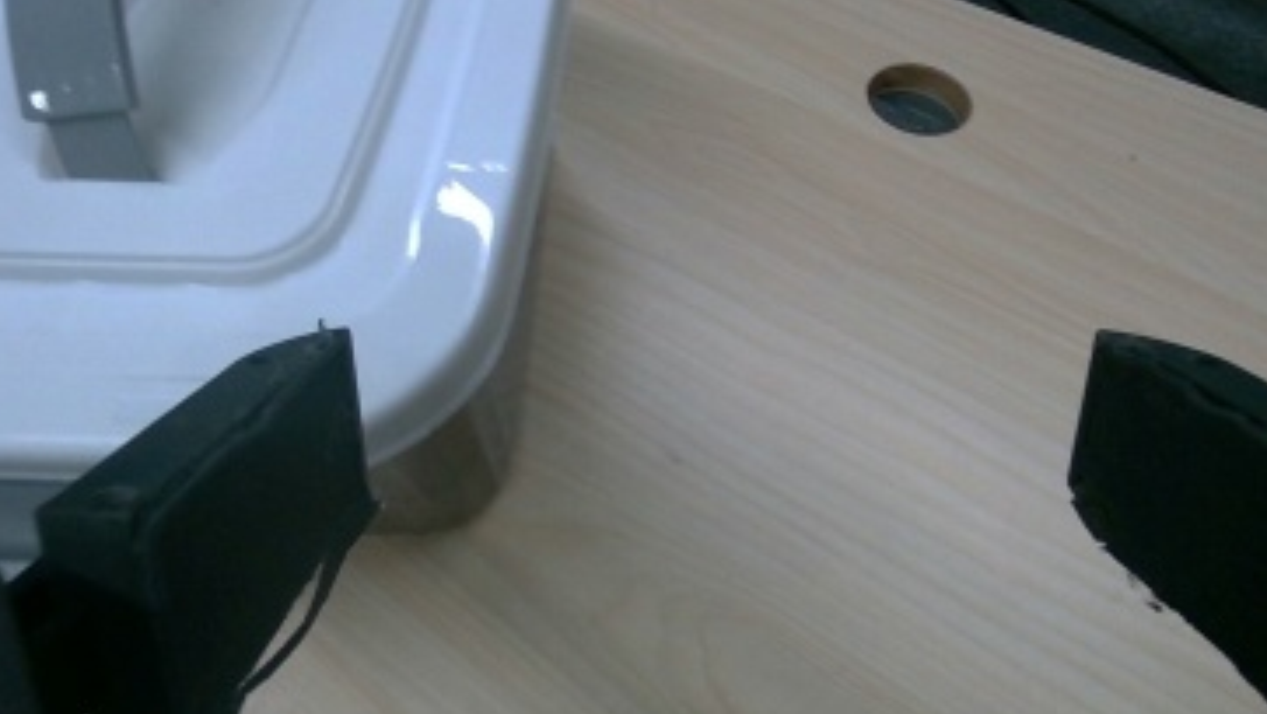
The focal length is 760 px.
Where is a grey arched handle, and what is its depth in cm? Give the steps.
Pixel: (64, 15)
Endpoints: (12, 40), (124, 28)
Span in the image = √((124 − 12)² + (40 − 28)²) = 113 px
Actual span ≈ 2.2 cm
Distance = focal length × actual span / span in the image = 760 × 2.2 / 113 = 14.8 cm
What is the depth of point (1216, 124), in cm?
35.1
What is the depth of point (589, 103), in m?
0.357
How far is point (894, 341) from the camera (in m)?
0.289
